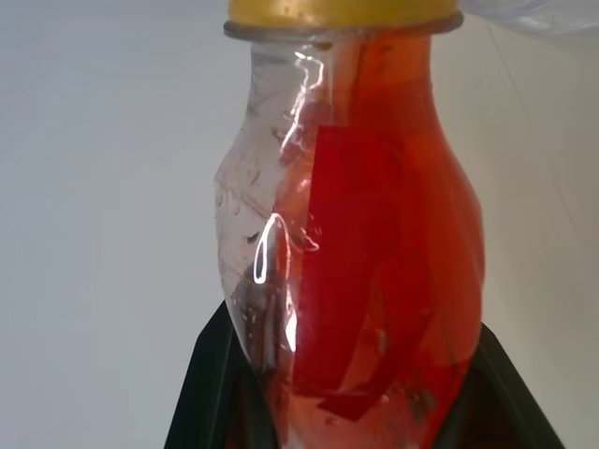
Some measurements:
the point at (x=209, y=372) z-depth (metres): 0.063
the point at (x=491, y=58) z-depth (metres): 0.269
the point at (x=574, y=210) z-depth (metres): 0.235
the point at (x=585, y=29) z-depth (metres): 0.215
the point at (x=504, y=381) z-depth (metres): 0.066
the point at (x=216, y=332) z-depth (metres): 0.069
